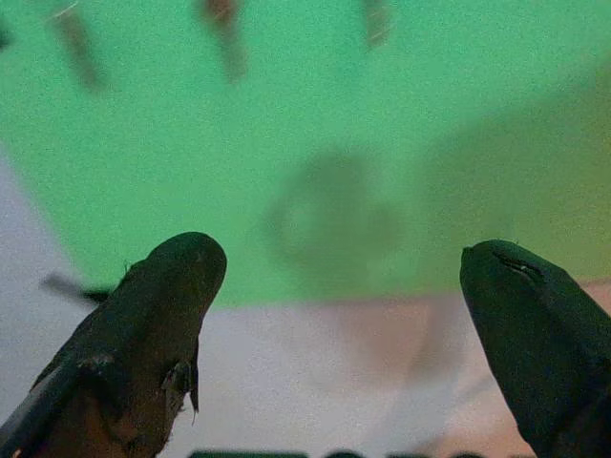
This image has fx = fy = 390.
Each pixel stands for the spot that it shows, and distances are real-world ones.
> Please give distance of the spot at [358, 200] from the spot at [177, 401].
About 219 millimeters apart.
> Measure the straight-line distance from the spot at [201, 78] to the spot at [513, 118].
Around 195 millimeters, point to point.
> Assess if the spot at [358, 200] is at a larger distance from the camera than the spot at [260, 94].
Yes
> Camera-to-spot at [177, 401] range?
About 78 millimeters.
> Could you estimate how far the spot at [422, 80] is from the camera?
The depth is 232 millimeters.
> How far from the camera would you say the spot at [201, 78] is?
About 229 millimeters.
